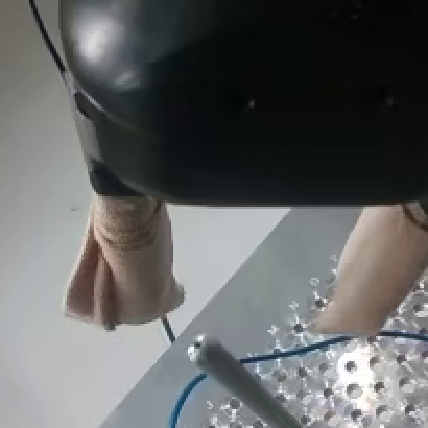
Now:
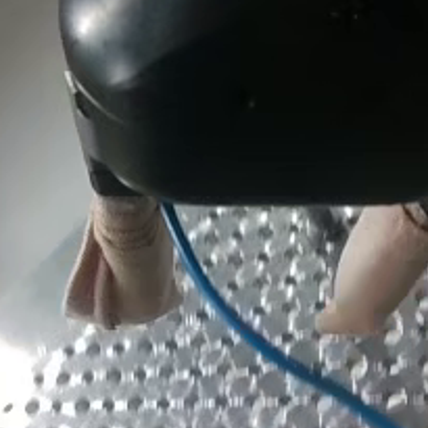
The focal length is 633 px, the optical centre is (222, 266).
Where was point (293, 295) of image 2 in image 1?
out of view
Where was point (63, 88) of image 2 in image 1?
[23, 164]
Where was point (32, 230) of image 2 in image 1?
[3, 312]
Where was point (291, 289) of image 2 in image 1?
out of view
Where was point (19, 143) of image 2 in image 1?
out of view
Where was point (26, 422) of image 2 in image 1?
out of view
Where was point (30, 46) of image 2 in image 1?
out of view
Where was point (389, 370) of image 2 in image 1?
out of view
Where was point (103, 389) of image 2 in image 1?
out of view
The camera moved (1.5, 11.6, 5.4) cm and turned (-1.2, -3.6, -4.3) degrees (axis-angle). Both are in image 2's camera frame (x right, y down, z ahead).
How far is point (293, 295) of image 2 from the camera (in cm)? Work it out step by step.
Match in image 1: out of view, so can't triangulate
Depth ≈ 28.2 cm
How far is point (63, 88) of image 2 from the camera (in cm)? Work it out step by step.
Match in image 1: (23, 164)
Lens distortion: small
With the camera's turn undone = (23, 164) rotated by (1.2, 3.6, 4.3) degrees = (74, 139)
Parallax in y = 139 − 88 = 51 px
Pixels from centre = 139 − 266 = -127 px
Depth = (focal length × move down − pixels from centre × move ahead) / parallax = (633 × 11.6 − (-127) × 5.4) / 51 = (7342.8 − (-685.8)) / 51 = 8028.6 / 51 = 157.4 cm
